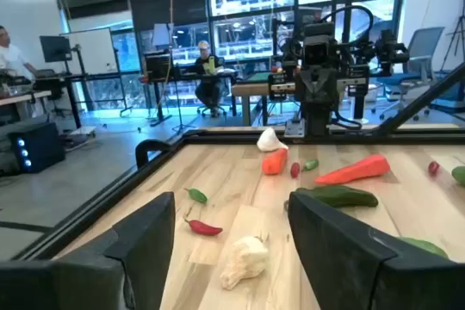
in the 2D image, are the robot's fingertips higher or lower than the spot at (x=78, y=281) The robot's fingertips are higher in the 2D image.
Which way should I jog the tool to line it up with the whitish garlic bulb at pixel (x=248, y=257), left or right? Easy: right.
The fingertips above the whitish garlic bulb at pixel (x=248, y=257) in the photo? Yes.
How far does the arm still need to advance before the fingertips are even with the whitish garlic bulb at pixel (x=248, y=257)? Estimated 154 mm.
